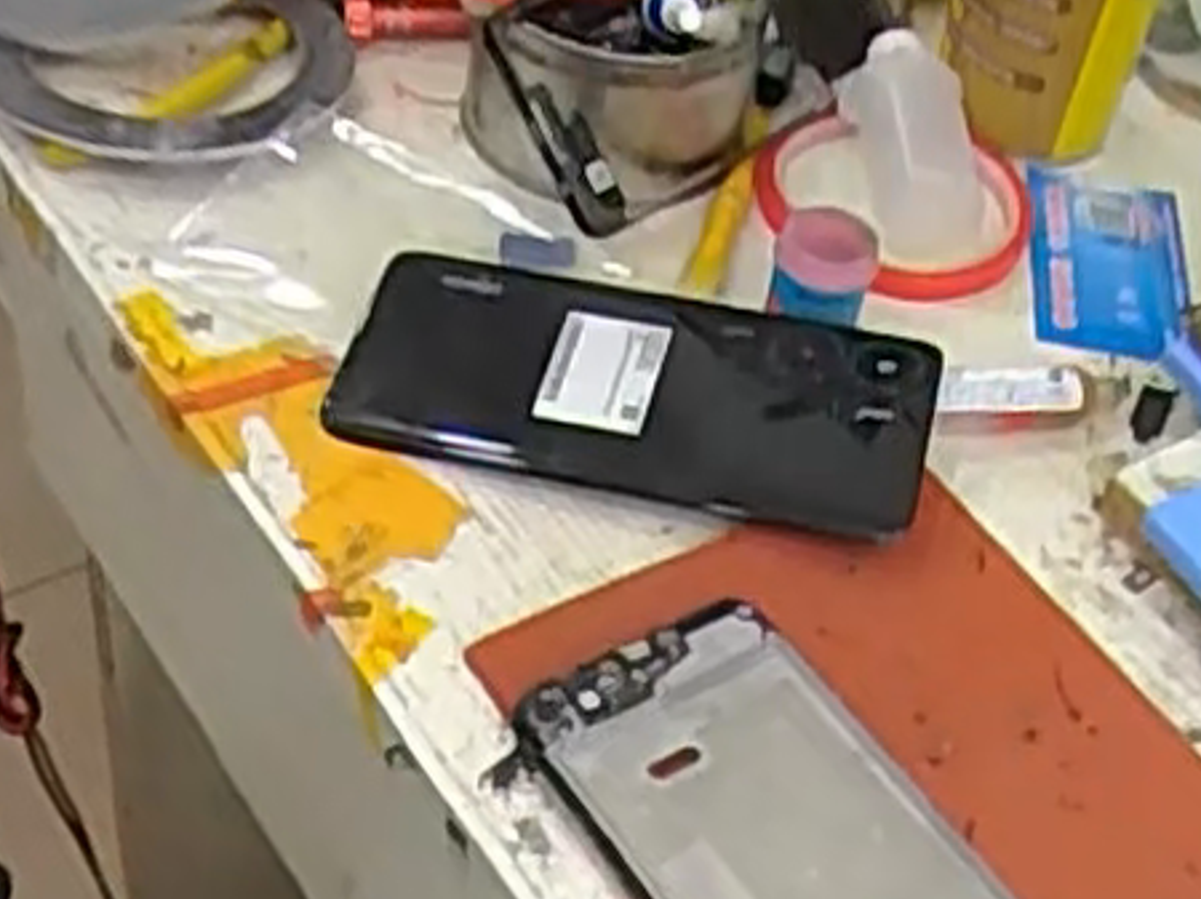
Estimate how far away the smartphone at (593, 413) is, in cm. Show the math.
Edges: (355, 335), (929, 452)
True span parallel to the image plane ≈ 16.4 cm
Span in pixels = √((929 - 355)² + (452 - 335)²) = 586 px
Focal length ≈ 1900 px
Distance = focal length · true span / span in pixels = 1900 · 16.4 / 586 = 53.2 cm
